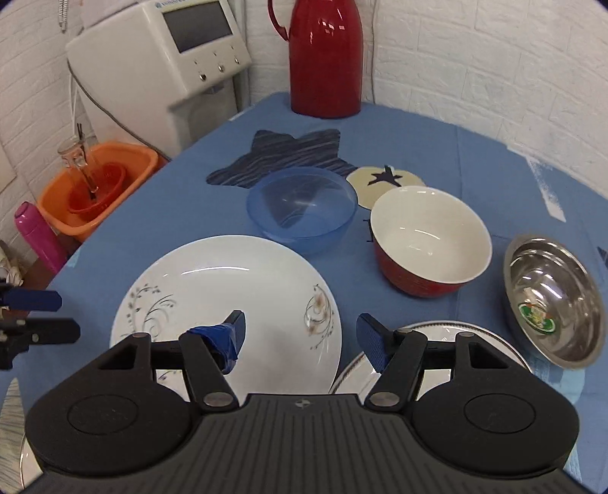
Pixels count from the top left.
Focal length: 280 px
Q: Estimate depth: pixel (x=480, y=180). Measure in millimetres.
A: 354mm
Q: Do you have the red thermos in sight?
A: Yes
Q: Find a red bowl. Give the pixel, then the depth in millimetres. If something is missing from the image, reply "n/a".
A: (x=428, y=239), 259mm
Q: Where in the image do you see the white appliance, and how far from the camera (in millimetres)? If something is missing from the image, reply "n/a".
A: (x=159, y=65), 377mm
